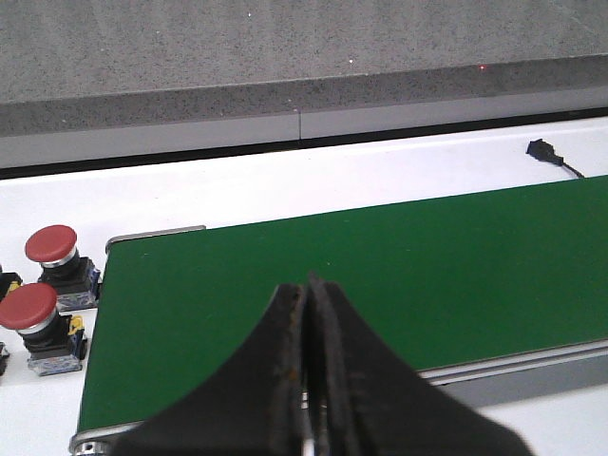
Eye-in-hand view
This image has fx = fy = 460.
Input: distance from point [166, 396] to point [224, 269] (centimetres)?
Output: Around 10.0 centimetres.
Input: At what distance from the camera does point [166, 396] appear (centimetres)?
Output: Around 28.3 centimetres.
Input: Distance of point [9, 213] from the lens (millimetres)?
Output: Around 500 millimetres.
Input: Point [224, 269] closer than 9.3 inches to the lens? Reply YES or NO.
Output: NO.
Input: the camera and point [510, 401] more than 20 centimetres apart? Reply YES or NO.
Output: YES.
